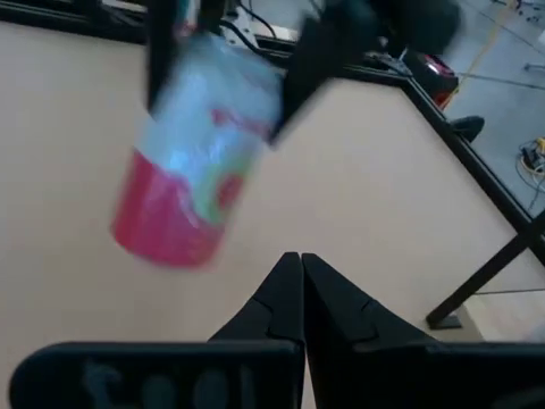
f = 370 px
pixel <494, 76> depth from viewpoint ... 3.78 m.
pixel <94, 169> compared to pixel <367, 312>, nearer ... Pixel <367, 312>.
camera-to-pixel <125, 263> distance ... 0.28 m.
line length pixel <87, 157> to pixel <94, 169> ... 0.02 m.
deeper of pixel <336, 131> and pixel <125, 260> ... Pixel <336, 131>.
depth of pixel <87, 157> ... 0.34 m.
